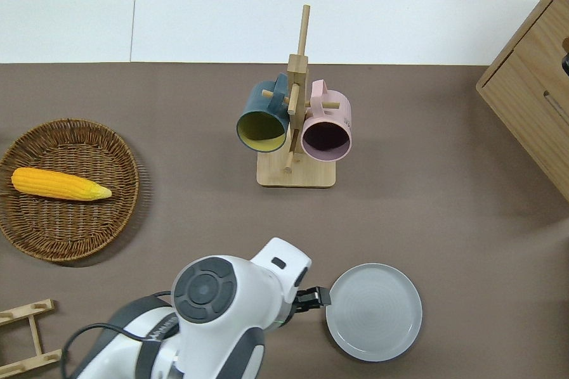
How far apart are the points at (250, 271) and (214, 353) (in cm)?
9.2
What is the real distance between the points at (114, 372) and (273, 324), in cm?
18.8
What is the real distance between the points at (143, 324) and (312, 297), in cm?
25.6
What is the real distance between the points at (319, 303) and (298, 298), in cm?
3.2
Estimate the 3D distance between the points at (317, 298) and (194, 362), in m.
0.251
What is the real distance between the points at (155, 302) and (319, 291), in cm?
24.6
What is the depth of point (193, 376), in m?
0.448
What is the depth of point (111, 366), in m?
0.471
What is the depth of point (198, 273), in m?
0.446
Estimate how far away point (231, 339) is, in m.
0.457
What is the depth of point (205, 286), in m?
0.439
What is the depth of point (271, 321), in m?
0.546
